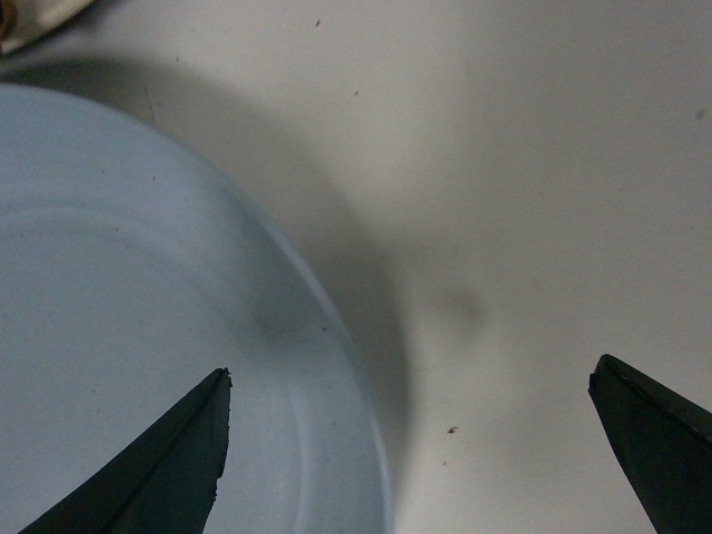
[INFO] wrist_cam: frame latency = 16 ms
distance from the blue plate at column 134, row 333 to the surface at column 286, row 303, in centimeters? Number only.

5.3

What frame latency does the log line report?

16 ms

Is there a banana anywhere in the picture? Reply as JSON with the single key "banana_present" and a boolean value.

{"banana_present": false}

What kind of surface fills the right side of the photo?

It is a plain, pale, off-white surface with a few small dark specks on it.

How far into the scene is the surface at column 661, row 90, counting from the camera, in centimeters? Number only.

12.6

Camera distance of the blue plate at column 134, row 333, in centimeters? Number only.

13.9

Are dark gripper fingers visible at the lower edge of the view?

Yes, two of them.

